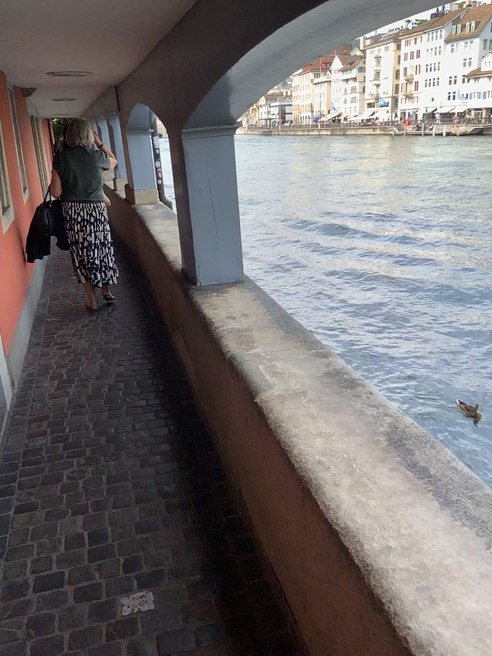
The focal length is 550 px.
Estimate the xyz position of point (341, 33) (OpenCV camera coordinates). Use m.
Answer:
(0.26, -0.77, 1.46)

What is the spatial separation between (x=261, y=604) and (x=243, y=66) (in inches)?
70.4

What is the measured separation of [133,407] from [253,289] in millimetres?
971

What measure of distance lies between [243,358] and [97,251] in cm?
305

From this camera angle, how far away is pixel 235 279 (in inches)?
125

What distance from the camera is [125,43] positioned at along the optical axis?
3031 mm

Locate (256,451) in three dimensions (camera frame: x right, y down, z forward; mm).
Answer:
(39, 453, 1900)

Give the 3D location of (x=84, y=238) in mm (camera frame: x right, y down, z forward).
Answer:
(-1399, -720, 4766)

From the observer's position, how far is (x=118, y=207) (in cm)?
496

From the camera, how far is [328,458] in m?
1.49

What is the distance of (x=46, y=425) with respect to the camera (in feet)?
9.77

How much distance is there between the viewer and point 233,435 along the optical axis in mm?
2197

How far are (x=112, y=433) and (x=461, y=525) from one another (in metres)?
2.03

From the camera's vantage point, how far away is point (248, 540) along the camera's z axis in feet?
6.80

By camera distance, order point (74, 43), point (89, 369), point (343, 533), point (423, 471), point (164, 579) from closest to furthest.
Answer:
point (343, 533) → point (423, 471) → point (164, 579) → point (74, 43) → point (89, 369)

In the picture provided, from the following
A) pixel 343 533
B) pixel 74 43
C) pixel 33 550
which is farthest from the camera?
pixel 74 43

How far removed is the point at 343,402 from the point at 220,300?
123 cm

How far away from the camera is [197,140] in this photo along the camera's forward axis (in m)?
2.93

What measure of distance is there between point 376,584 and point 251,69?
1591mm

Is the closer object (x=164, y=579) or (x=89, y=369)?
(x=164, y=579)

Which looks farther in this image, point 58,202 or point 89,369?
point 58,202

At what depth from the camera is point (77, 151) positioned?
454 cm
